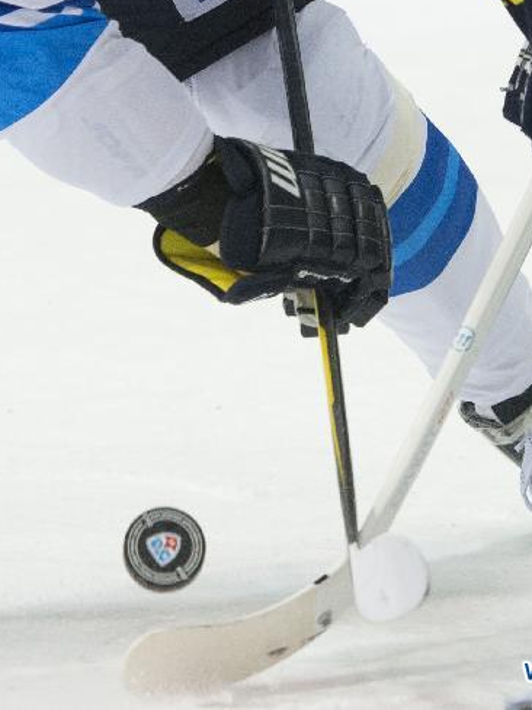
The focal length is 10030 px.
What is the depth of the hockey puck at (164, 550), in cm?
888.2
